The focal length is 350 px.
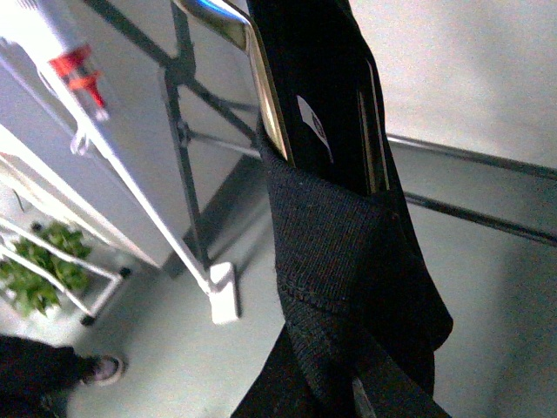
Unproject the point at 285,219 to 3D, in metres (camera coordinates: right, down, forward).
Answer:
(0.001, 0.001, 0.073)

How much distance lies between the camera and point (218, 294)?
1170mm

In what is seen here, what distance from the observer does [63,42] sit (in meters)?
0.67

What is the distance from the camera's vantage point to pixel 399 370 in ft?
0.22

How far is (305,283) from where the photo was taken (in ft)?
0.23

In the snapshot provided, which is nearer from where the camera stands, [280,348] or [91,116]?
[280,348]

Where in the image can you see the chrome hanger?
(271, 104)

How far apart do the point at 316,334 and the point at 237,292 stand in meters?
1.13

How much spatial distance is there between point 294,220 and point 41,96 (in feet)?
3.15

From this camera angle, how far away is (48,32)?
653mm

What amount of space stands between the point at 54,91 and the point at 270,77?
33.52 inches

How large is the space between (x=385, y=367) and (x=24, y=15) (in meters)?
0.84

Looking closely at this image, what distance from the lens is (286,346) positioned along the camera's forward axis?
0.07m

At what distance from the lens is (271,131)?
0.09 meters

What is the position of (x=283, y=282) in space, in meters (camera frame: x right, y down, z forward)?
(0.001, 0.014, 0.072)

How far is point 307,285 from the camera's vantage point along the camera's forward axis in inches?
2.73

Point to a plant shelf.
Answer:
[43,271]

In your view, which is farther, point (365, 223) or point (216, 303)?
point (216, 303)

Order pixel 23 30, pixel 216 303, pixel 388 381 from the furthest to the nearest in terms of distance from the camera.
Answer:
1. pixel 216 303
2. pixel 23 30
3. pixel 388 381
